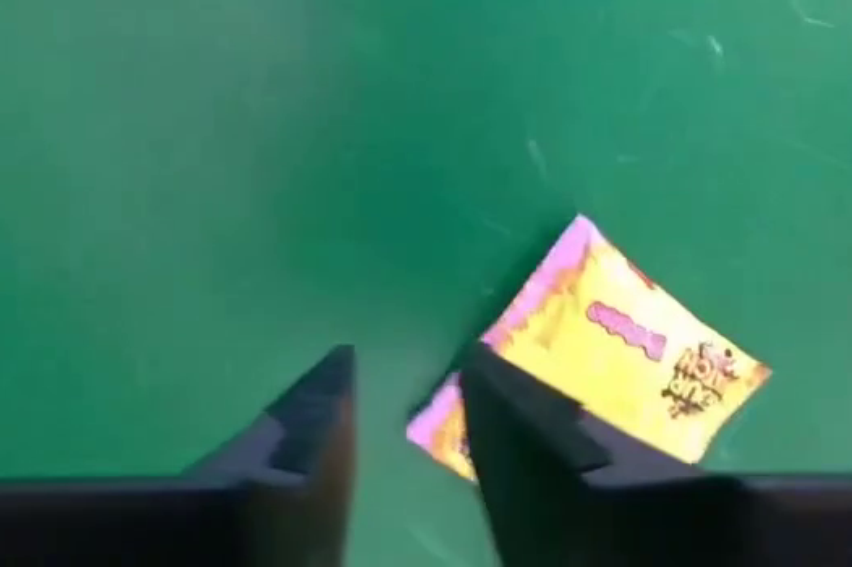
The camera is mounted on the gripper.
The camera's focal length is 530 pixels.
**Say whether the arm needs to shift left or right to align with the yellow candy packet near column 613, row 355. Use a full sentence.**
Relative to the end effector, the yellow candy packet near column 613, row 355 falls on the right.

**How far forward until the jaws are level with the yellow candy packet near column 613, row 355? Use a full sentence.**
To be level with the yellow candy packet near column 613, row 355, the gripper must still advance 3.6 cm.

